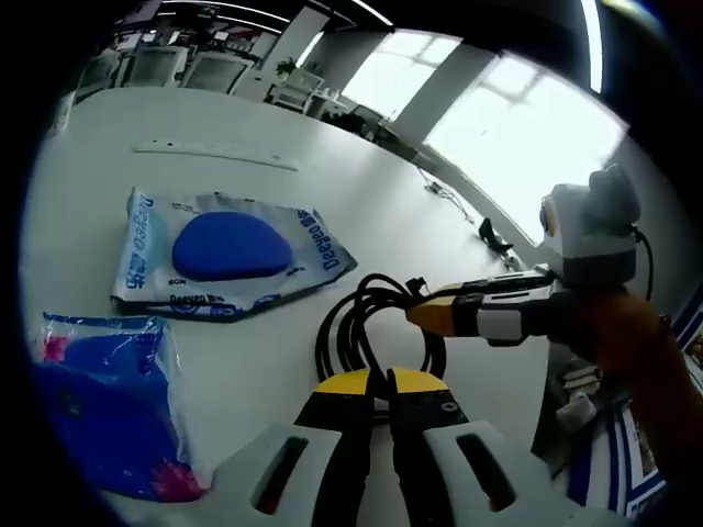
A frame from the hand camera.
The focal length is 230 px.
Find the real distance, not the image one, between the point at (401, 377) and the point at (498, 211). Roughly is fine.
227 cm

How far is the point at (479, 265) from where the picture was taken? Roughly is fine.
60 cm

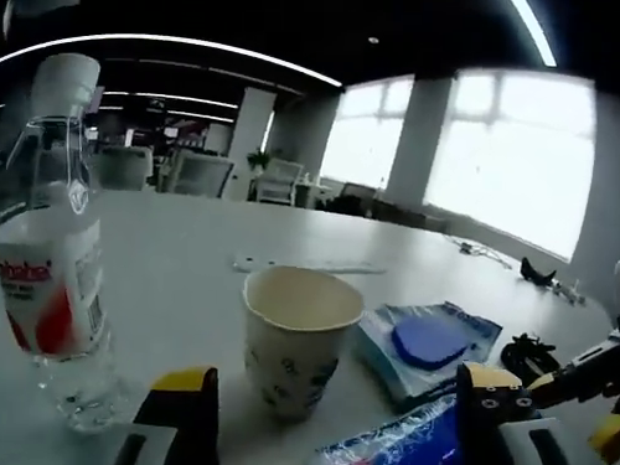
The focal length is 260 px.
Find the real distance, not the image one, between the point at (268, 205) and the paper cup at (294, 337). Roughly is fine.
85 cm

How far is the point at (481, 232) from where the picture was taken? Roughly is fine.
211 cm

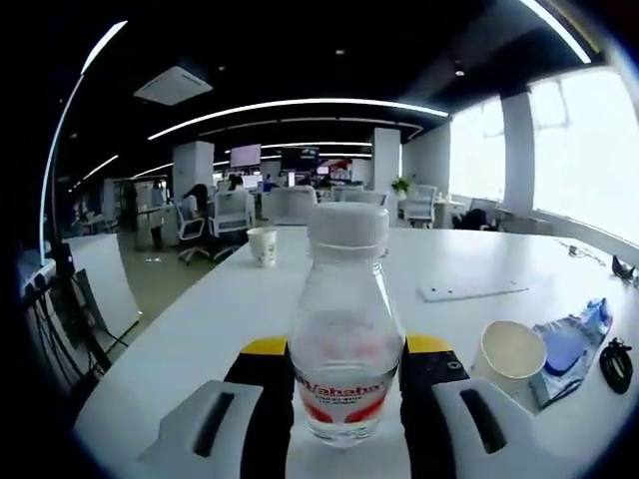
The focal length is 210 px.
Find the real distance, not the image one, between the bottle at (346, 330) and the white tabletop at (230, 308). Roughly is fine.
29 cm

How far is the white tabletop at (230, 308) from where the picture was taken? Roughly is fine.
30 cm

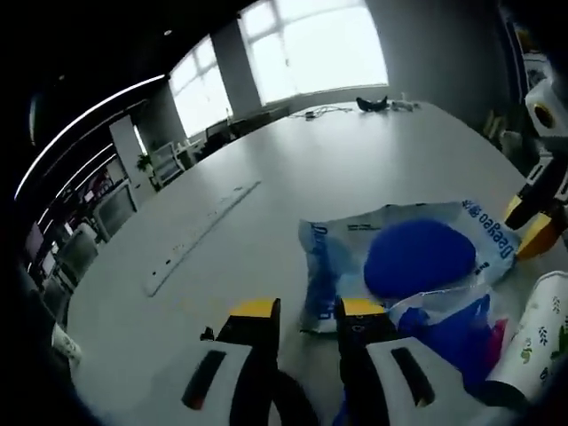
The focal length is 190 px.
Find the real distance, not the image one, between the long white strip at (200, 231) and the grey table at (356, 161). Roughly is fine.
31 cm

How far is the point at (331, 156) from where the picture was taken? Roughly is fine.
38 cm

